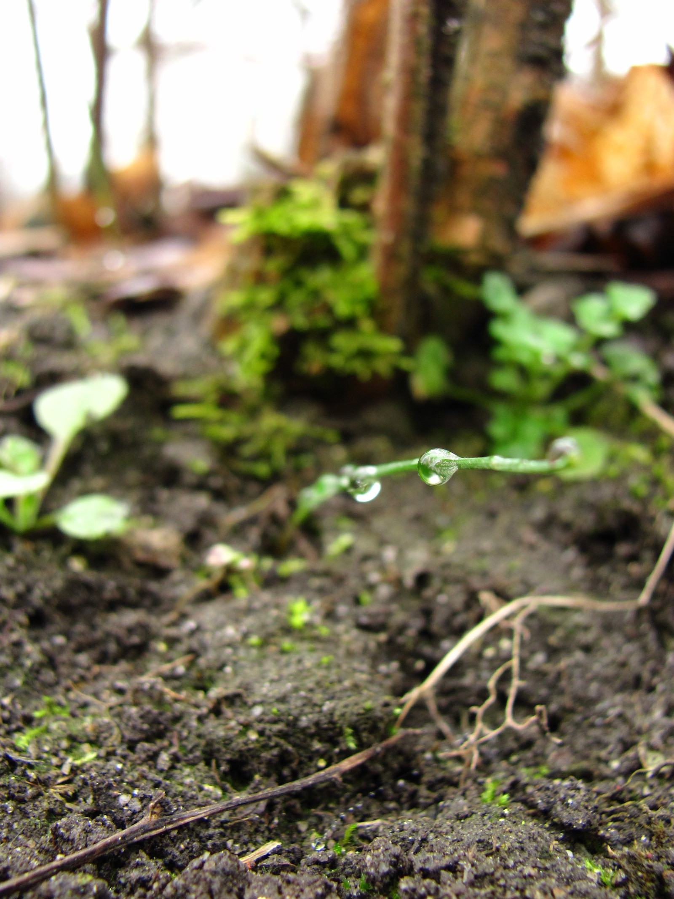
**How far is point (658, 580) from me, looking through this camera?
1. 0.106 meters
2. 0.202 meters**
1. 0.106 meters

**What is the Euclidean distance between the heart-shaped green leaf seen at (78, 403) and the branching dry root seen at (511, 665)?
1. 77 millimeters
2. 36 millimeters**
1. 77 millimeters

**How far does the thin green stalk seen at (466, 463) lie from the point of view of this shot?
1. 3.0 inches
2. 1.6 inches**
1. 3.0 inches

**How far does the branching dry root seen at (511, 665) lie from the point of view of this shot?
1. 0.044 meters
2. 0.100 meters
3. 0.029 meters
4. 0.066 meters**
2. 0.100 meters

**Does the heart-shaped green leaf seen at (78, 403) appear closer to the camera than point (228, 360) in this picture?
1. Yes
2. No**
1. Yes

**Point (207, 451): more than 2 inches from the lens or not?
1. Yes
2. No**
1. Yes

